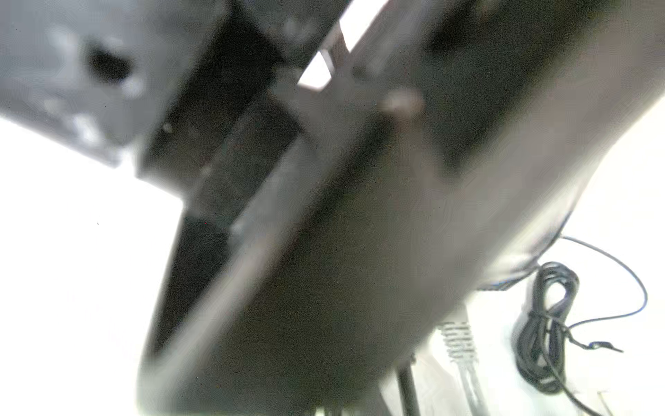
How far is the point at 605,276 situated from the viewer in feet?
0.47

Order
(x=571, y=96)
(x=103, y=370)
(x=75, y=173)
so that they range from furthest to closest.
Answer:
(x=75, y=173) → (x=103, y=370) → (x=571, y=96)

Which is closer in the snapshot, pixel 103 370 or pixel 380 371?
pixel 380 371

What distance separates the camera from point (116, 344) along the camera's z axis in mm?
117

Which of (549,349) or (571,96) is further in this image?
(549,349)

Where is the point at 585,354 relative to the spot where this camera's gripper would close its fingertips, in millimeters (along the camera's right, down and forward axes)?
(129, 21, 23)

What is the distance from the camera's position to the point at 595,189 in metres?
0.19

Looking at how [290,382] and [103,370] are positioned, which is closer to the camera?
[290,382]

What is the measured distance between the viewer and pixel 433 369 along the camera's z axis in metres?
0.11

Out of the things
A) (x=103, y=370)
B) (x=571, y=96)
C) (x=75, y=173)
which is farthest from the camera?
(x=75, y=173)

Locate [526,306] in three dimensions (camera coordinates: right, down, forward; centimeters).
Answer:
(11.0, 5.4, 13.1)

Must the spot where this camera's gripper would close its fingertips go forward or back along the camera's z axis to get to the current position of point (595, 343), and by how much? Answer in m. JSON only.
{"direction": "forward", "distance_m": 0.026}

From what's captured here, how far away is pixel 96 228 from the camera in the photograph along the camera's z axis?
0.518 feet

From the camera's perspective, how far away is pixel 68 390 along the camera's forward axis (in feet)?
0.35

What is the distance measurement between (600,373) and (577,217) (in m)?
0.10

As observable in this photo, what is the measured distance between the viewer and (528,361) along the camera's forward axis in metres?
0.12

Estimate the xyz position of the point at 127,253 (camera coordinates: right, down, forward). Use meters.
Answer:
(-0.129, 0.029, 0.147)

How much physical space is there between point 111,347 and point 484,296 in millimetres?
200

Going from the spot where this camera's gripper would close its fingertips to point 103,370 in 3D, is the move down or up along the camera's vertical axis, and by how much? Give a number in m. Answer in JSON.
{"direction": "down", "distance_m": 0.024}

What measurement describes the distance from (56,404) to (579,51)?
0.20m

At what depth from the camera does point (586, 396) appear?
4.23 inches

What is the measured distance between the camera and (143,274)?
0.457 feet

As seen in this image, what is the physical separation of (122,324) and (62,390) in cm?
2.9

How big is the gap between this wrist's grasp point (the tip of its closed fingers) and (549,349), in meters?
0.12

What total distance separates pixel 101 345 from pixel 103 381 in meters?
0.02

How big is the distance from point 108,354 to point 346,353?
14.9cm

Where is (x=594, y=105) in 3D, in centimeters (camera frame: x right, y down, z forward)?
(3.4, -1.2, 3.0)
